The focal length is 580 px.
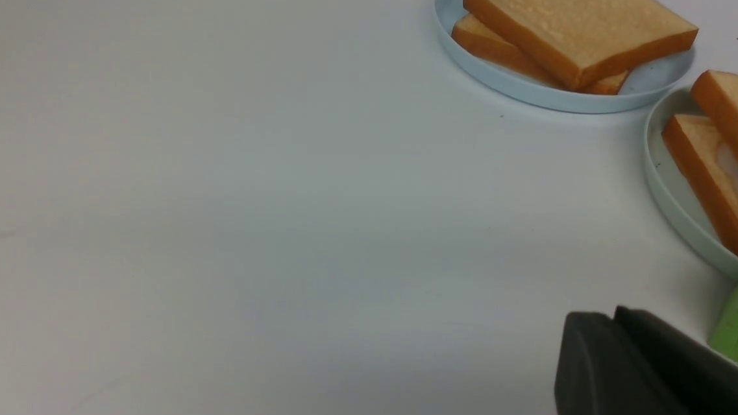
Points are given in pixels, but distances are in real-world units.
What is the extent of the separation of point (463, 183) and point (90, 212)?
189 millimetres

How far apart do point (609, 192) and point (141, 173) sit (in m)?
0.252

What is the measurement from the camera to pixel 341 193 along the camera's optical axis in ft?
1.010

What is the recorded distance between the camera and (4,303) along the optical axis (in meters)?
0.250

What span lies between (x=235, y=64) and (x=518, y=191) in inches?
7.75

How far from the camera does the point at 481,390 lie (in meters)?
0.238

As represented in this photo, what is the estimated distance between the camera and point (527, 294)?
273 millimetres

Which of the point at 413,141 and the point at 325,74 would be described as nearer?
the point at 413,141

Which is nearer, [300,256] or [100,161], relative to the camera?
[300,256]

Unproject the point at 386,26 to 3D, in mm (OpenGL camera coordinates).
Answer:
(13, 133, -429)

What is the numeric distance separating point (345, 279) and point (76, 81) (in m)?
0.214

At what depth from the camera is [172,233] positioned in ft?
0.925

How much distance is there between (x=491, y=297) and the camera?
10.62 inches

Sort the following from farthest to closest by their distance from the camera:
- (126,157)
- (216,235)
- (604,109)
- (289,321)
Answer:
(604,109) → (126,157) → (216,235) → (289,321)

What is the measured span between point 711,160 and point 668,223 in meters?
0.046

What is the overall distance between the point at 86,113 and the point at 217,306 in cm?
15.6

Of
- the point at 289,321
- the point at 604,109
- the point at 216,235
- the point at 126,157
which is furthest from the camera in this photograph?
the point at 604,109

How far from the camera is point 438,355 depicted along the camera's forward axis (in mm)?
247

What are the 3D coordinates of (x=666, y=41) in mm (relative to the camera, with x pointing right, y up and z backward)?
(195, 109, -382)

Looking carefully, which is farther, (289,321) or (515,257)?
(515,257)

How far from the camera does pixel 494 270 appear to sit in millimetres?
281

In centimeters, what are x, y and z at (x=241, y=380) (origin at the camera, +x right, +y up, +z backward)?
(-5.1, -6.9, -23.4)

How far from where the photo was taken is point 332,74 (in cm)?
38.2
